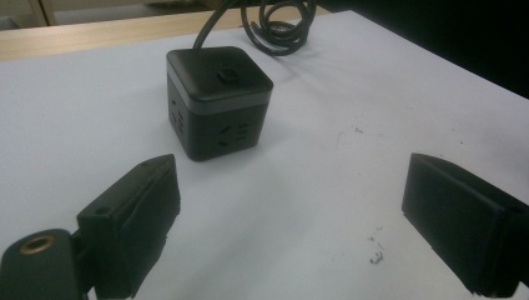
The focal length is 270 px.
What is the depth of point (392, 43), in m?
0.464
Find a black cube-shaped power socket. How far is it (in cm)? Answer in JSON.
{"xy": [218, 85], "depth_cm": 16.9}
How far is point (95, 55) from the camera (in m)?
0.258
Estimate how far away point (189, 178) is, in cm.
18.6
